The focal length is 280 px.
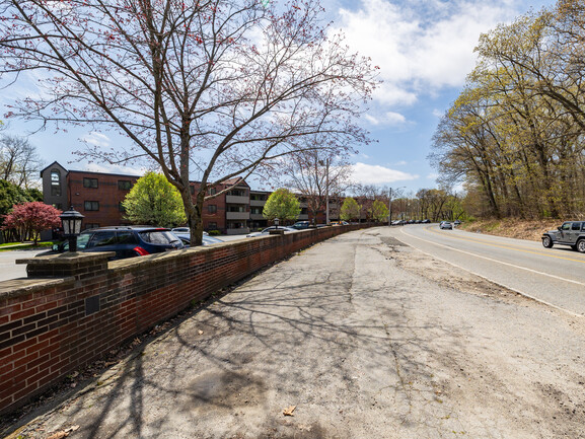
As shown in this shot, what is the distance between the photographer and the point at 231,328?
4.56m

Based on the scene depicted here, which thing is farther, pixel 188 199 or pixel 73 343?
pixel 188 199

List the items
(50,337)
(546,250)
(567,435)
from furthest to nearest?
1. (546,250)
2. (50,337)
3. (567,435)

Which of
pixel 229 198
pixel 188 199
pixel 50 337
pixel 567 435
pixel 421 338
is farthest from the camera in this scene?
pixel 229 198

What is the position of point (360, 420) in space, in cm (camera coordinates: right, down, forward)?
(57, 168, 234)

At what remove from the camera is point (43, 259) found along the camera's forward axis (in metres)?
3.21

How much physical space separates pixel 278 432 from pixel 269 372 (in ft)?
3.10

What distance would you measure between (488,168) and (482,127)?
6481mm

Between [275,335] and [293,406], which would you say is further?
[275,335]

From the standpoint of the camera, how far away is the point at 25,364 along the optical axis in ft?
9.04

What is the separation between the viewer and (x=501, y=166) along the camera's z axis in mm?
28979

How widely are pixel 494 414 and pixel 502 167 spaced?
3754cm

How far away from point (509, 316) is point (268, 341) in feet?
13.7

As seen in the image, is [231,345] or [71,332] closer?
[71,332]

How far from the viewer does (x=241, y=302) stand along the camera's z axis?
6.02 meters

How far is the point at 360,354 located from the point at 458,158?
41.6 meters

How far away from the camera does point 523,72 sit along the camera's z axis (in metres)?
23.0

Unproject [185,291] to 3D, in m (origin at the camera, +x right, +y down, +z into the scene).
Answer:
(-2.05, 1.39, 5.53)

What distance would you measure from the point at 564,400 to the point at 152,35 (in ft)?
29.2

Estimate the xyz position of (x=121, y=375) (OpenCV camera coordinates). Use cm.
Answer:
(-191, 175, 325)

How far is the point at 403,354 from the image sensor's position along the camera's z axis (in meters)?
3.47

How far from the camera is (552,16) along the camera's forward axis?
1535 cm

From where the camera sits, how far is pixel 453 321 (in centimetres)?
454
